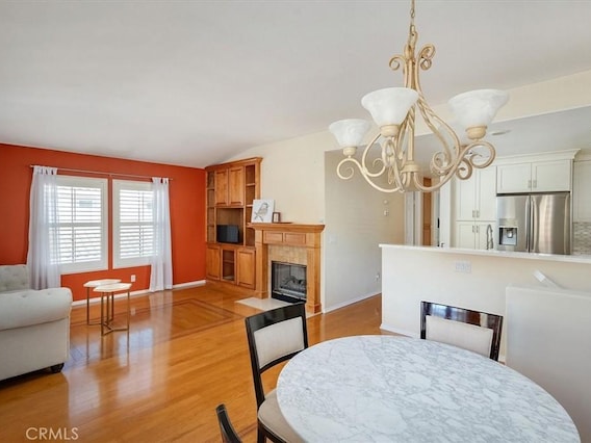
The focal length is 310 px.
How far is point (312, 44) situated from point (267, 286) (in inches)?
157

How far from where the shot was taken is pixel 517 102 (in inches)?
110

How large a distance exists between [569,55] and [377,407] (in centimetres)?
286

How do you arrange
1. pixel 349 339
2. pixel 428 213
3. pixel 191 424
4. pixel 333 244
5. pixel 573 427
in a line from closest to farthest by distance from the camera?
pixel 573 427 → pixel 349 339 → pixel 191 424 → pixel 333 244 → pixel 428 213

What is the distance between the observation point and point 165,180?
19.6 ft

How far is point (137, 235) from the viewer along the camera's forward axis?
5.72 m

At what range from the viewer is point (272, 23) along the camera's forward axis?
6.81 ft

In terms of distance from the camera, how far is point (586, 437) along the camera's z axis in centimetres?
167

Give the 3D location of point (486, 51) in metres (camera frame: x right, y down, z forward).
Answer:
(1.43, -1.27, 2.26)

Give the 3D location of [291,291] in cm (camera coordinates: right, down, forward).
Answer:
(-5, 118, 517)

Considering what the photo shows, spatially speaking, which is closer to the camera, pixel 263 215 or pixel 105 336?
pixel 105 336

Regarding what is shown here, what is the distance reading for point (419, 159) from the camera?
4920mm

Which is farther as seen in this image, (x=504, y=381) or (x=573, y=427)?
(x=504, y=381)

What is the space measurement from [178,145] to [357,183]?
3051 mm

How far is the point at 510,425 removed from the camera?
973mm

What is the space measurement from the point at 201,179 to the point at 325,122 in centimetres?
355

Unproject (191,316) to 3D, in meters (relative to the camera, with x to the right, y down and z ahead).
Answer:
(-1.47, 1.36, 4.45)

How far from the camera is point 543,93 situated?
2.68 m

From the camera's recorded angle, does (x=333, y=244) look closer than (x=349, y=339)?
No

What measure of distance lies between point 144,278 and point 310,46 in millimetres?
5123

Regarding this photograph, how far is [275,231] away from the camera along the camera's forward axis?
5.06 meters

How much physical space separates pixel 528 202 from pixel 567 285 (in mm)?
2145

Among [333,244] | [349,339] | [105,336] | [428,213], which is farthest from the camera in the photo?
[428,213]
